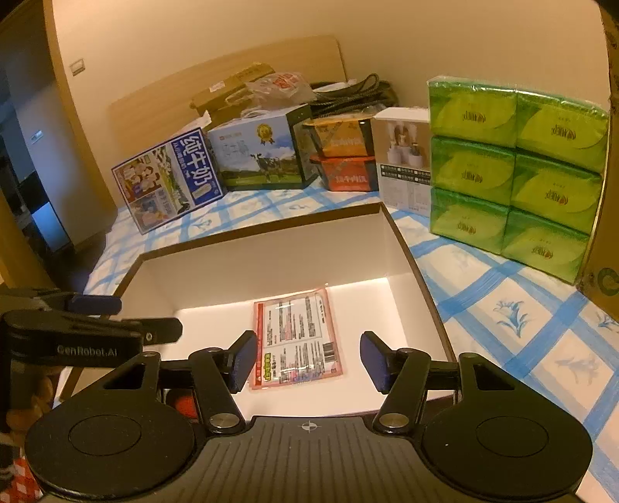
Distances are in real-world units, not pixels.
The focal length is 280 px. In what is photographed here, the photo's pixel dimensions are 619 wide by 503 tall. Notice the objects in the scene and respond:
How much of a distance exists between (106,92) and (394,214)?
1575 millimetres

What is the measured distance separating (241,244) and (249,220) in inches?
11.50

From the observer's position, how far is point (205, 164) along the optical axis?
0.74 meters

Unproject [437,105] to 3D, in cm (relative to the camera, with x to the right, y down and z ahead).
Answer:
(18.0, -22.7, 33.0)

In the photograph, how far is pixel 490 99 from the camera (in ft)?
0.89

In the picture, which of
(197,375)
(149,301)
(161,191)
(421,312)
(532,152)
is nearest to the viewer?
(197,375)

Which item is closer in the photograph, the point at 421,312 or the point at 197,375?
the point at 197,375

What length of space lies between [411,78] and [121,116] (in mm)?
1421

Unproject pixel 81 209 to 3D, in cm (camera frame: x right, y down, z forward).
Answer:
(-223.9, -57.2, 216.6)

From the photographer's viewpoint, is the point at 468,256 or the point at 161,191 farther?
the point at 161,191

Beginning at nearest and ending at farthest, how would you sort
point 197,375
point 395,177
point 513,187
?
point 197,375 → point 513,187 → point 395,177

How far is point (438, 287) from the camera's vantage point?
1.160 ft

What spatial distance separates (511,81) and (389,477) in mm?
1044

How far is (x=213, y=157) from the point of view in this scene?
758 mm

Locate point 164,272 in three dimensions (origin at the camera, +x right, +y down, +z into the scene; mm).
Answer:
(-208, 7, 381)

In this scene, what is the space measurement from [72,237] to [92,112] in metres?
1.82

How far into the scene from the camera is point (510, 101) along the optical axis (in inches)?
9.84

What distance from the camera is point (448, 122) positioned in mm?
333

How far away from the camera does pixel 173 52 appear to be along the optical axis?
42.45 inches

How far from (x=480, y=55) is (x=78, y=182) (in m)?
3.09

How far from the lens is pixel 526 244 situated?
1.062 ft

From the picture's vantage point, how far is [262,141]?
671 mm

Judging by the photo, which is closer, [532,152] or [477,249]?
[532,152]
